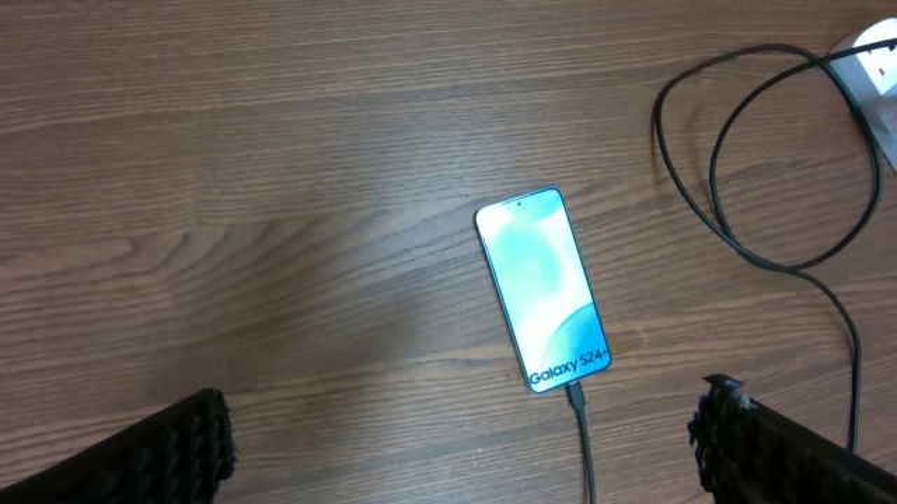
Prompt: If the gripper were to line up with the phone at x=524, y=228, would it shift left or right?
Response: right

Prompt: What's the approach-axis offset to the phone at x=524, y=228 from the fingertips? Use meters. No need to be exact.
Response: 0.27

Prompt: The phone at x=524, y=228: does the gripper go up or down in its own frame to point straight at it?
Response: down

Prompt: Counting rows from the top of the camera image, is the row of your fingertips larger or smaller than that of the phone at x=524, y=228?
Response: larger

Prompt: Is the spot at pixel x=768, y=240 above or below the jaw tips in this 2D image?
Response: above

